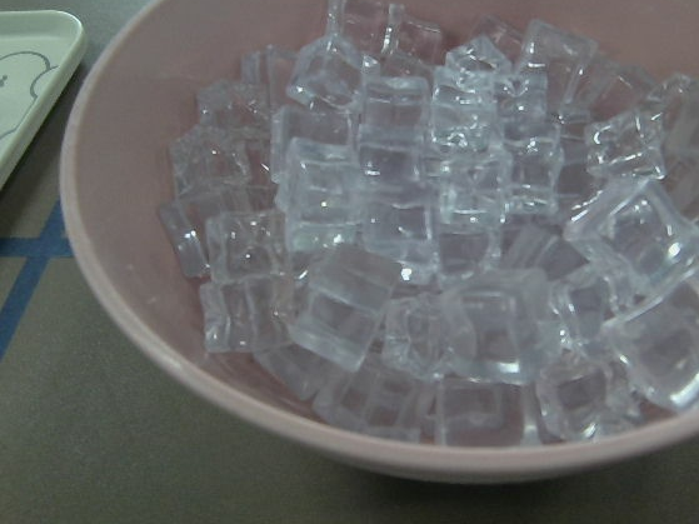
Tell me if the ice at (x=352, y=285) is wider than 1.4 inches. no
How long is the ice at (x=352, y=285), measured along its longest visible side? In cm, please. Best guess, 3.0 centimeters.
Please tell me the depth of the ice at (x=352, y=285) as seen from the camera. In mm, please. 156 millimeters from the camera.
